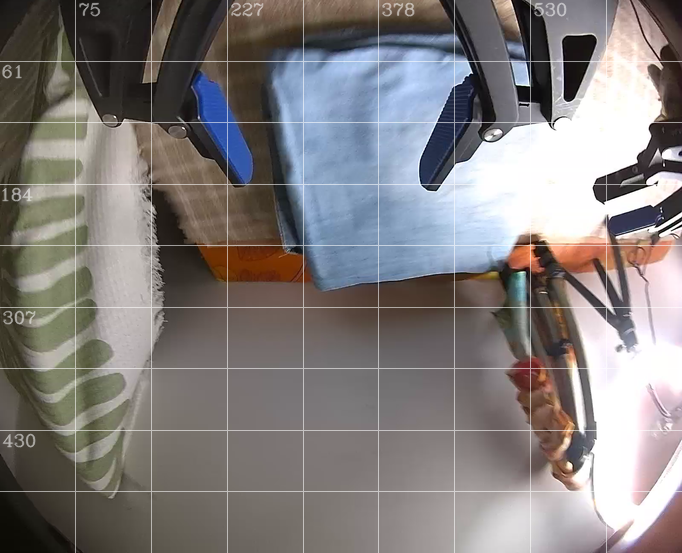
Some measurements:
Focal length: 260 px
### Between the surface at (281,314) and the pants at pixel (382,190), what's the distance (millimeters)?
226 mm

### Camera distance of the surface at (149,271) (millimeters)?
278 mm

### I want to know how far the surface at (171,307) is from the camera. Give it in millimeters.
364 mm

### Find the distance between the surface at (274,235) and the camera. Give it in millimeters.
328 mm

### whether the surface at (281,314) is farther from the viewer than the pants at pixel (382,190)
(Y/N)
Y

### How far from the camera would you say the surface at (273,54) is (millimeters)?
130 mm

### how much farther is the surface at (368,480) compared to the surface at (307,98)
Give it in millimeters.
43 mm

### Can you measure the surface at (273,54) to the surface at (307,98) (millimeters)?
42 mm

